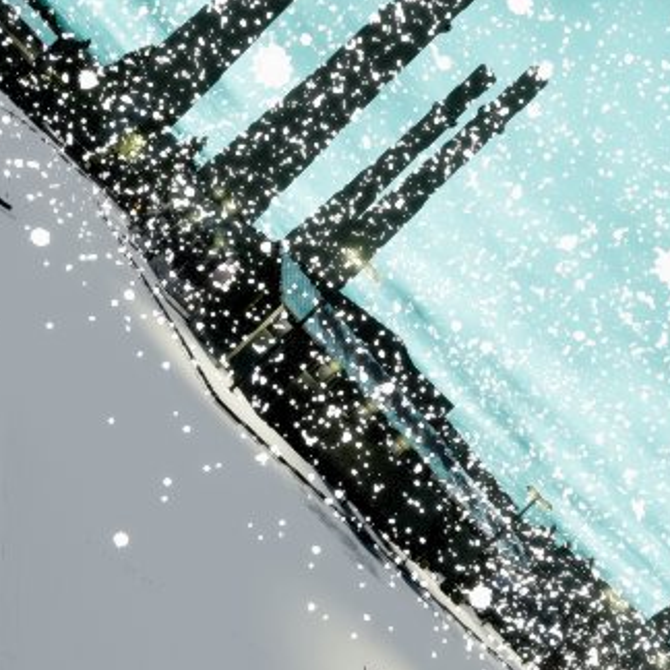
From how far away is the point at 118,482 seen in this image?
12270 mm

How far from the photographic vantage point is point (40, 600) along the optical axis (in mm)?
7333

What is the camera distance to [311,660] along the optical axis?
1349cm

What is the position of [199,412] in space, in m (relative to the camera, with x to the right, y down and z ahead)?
(-5.20, 3.01, 24.65)

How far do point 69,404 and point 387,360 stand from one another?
37.6 m

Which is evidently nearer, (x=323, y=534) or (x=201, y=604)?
(x=201, y=604)

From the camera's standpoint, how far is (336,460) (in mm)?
38918

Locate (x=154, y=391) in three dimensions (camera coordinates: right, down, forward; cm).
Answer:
(-589, 189, 2092)

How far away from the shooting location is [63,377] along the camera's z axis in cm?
1440

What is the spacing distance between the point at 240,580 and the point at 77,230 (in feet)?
91.7

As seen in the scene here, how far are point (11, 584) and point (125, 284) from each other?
29976mm

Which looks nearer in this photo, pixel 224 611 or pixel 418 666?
pixel 224 611

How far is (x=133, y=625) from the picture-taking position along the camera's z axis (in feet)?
28.3

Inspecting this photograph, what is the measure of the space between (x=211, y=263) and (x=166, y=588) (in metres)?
39.5

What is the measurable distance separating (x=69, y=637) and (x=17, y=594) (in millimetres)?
826

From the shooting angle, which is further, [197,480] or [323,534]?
[323,534]

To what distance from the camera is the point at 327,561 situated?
23.0m

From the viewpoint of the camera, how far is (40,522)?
8.71m

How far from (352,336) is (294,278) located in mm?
7281

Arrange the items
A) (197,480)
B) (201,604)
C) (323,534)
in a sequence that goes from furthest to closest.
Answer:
(323,534), (197,480), (201,604)

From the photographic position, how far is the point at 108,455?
42.4 ft

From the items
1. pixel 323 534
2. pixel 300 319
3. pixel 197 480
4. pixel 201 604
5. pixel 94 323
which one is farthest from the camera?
pixel 300 319

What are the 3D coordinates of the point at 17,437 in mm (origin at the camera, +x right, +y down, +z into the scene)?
(-5076, 1654, 10157)
